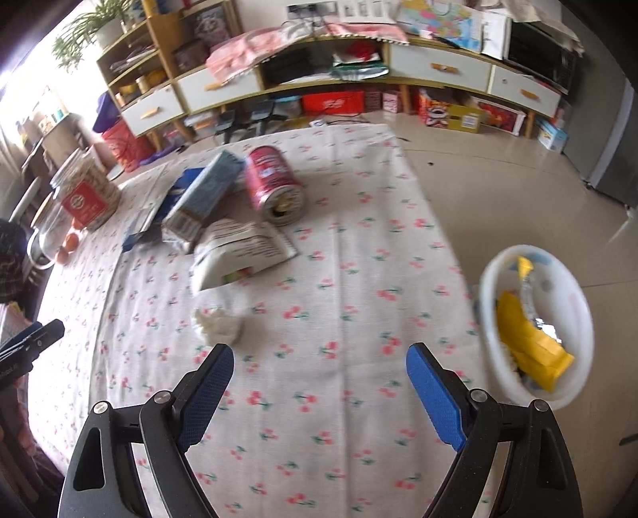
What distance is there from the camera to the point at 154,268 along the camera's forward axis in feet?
0.800

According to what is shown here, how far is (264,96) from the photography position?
859 mm

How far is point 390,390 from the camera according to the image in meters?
0.158

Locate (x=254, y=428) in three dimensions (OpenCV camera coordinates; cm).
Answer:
(-4.9, 11.0, 15.5)

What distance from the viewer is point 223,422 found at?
159mm

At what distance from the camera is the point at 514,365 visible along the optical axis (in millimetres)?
206

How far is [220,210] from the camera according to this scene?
266 mm

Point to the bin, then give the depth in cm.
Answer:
(494,279), 19.4 cm

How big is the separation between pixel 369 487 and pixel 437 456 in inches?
2.11

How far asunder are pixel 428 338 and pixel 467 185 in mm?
727

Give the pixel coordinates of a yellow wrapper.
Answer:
(530, 347)

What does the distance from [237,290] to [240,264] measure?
2.6 centimetres

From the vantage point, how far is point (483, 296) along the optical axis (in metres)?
0.190

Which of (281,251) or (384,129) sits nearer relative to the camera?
(281,251)

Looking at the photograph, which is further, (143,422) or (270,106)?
(270,106)

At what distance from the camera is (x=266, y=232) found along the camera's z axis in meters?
0.231

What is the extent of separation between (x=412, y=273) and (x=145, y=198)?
0.401 meters

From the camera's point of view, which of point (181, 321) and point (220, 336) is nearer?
point (220, 336)

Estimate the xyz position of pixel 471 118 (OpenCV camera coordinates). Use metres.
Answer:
(0.668, -0.720, 0.757)
